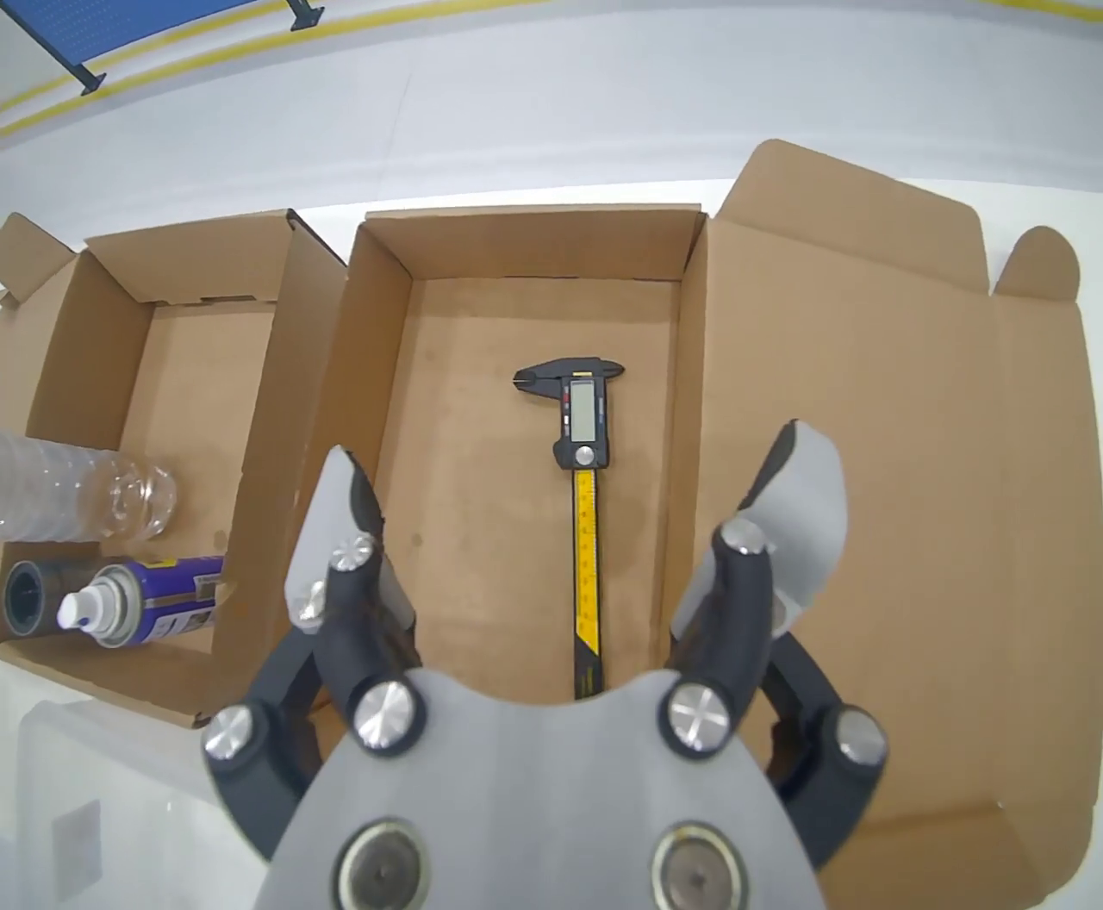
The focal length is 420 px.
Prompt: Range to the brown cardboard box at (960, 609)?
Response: Around 20.1 cm

